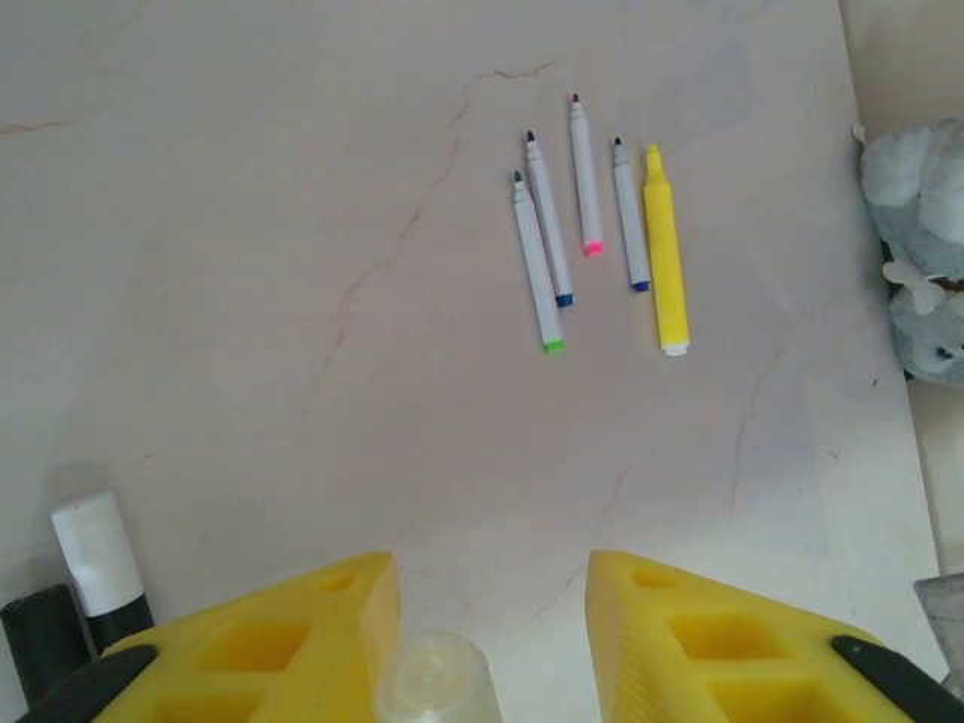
Q: If the photo is flipped horizontally, on which side of the small white cylinder near [88, 523] would the yellow marker near [657, 195] appear: right or left?
A) left
B) right
A: A
Q: Rotating the picture 90 degrees counterclockwise, which would sit farther left, the small white cylinder near [88, 523] or the yellow marker near [657, 195]?
A) the small white cylinder
B) the yellow marker
A: B
Q: Moving the small white cylinder near [88, 523] the least distance sideways to touch a side border, which border, right or left, would it touch?
A) left
B) right
A: A
Q: Sorting by position in the frame with the lowest in the image listed first, which of the small white cylinder near [88, 523] or the yellow marker near [657, 195] comes first?
A) the yellow marker
B) the small white cylinder
A: B
